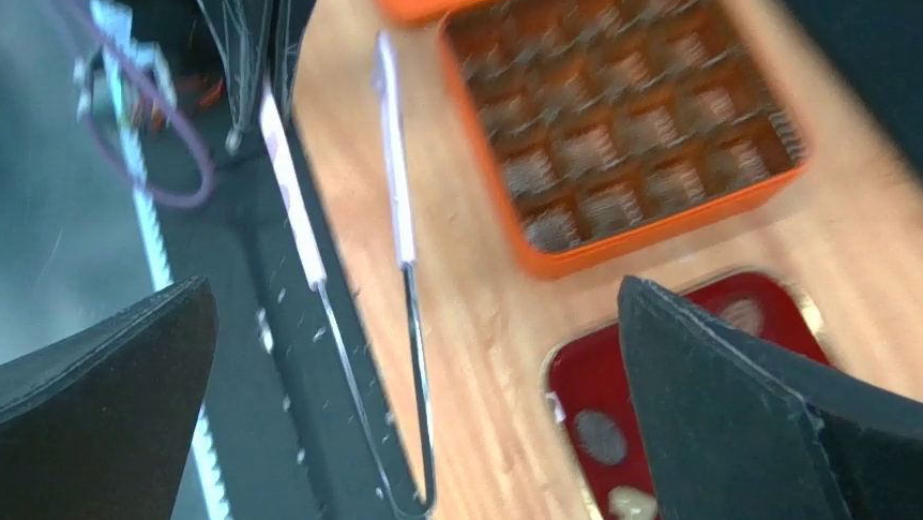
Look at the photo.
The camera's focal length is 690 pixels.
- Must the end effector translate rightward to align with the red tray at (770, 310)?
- yes
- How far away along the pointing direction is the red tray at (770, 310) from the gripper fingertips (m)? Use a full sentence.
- Along the tool axis, the red tray at (770, 310) sits beyond the tool tip by 0.144 m.
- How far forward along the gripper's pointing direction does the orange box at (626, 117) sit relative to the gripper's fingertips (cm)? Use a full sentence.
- The orange box at (626, 117) lies ahead of the gripper tips, along the gripper axis, by 26.4 cm.
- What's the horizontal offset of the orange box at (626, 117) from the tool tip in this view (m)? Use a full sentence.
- Lining my fingers up with the orange box at (626, 117) takes a sideways move of 0.142 m right.
